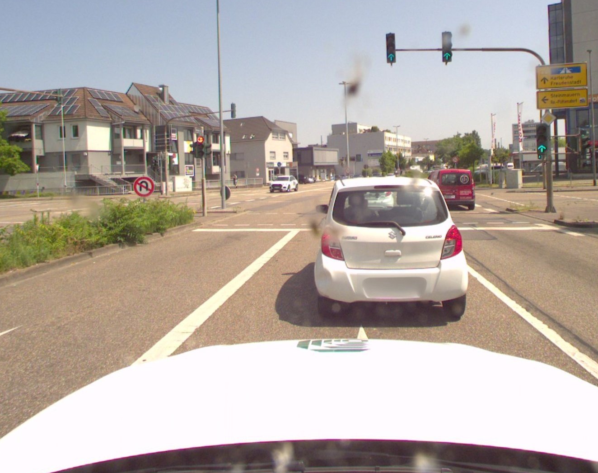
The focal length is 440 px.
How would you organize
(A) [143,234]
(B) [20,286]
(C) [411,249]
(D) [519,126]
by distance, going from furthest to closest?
1. (D) [519,126]
2. (A) [143,234]
3. (B) [20,286]
4. (C) [411,249]

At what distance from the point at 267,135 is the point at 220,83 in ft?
189

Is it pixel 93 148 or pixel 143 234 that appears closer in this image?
pixel 143 234

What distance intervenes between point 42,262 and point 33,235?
143 centimetres

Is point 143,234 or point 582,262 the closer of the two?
point 582,262

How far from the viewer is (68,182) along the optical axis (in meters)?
44.6

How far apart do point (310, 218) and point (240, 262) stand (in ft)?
26.8

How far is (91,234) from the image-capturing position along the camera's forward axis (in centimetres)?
944

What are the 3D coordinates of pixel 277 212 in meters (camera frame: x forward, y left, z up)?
(19.14, 0.88, 1.09)

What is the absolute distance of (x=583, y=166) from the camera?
136 ft

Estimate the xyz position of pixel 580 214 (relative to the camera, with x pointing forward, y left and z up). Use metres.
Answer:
(14.93, -9.95, 0.76)

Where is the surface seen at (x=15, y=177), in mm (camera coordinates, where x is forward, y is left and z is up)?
(45882, 28599, 6181)

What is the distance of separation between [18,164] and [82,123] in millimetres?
6893

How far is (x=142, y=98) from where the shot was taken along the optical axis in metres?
51.9

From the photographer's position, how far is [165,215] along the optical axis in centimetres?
1253

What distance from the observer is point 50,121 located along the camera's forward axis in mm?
45459

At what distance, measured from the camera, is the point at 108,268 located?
7.92 meters

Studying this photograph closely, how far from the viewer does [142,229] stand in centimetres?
1119

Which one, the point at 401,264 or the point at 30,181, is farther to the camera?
the point at 30,181

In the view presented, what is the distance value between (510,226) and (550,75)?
23.6 ft

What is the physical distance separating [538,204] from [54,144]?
45.4m

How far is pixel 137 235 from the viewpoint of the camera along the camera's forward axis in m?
10.4

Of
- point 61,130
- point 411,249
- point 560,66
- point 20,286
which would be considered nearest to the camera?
point 411,249
